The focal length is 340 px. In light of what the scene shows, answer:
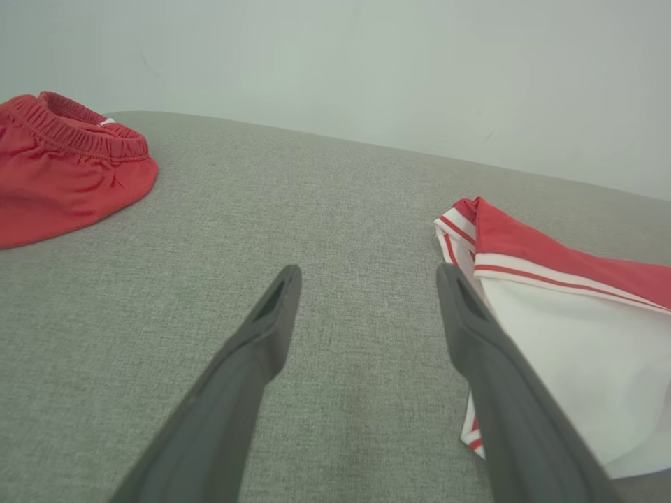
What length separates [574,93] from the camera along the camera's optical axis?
539 mm

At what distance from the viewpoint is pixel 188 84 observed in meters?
0.567

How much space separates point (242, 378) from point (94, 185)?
0.245 metres

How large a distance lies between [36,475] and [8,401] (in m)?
0.039

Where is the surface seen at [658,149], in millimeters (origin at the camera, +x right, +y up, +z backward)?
(614, 198, -578)

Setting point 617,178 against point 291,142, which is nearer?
point 291,142

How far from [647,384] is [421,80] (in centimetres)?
51.9

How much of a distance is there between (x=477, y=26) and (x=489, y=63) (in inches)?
2.28

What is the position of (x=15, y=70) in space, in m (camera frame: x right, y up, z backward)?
(-0.514, 0.291, -0.564)

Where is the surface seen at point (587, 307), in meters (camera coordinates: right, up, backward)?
(0.164, -0.036, -0.201)

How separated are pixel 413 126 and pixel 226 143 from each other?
350mm

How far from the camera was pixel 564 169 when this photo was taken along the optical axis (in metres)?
0.614

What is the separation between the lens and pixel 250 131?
1.362 ft

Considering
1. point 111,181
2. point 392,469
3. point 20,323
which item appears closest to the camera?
point 392,469

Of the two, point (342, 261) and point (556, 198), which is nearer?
point (342, 261)

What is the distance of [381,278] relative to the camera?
8.77 inches

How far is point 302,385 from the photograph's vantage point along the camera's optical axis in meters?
0.168

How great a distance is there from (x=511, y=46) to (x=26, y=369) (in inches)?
26.13

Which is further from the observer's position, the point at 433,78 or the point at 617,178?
the point at 617,178

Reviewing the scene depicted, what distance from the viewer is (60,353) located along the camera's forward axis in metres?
0.170

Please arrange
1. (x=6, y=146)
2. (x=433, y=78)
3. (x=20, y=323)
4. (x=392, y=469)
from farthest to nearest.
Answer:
(x=433, y=78), (x=6, y=146), (x=20, y=323), (x=392, y=469)

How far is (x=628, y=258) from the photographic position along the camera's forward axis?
27.5cm

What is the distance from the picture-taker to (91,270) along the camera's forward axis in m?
0.209
